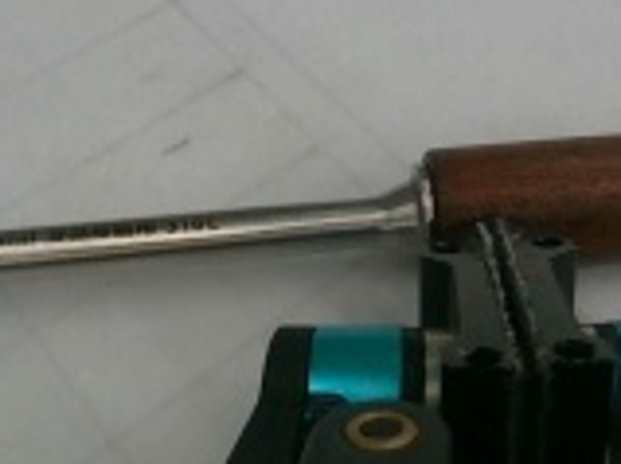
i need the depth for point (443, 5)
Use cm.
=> Close to 14.0 cm.
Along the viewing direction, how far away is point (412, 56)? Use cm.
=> 13.4 cm, roughly.
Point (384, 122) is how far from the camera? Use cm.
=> Close to 12.7 cm.
